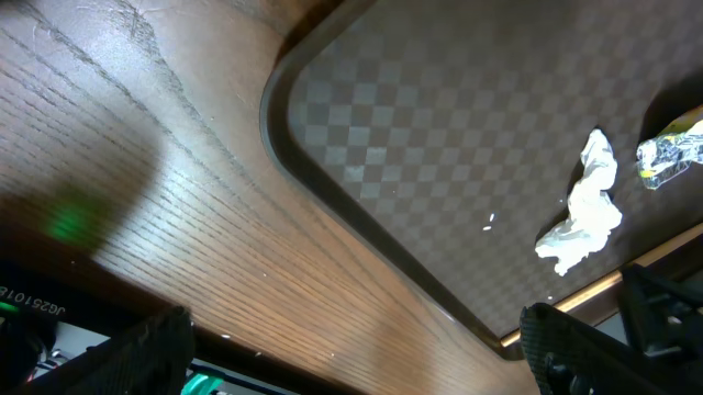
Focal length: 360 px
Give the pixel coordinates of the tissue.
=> x=581, y=214
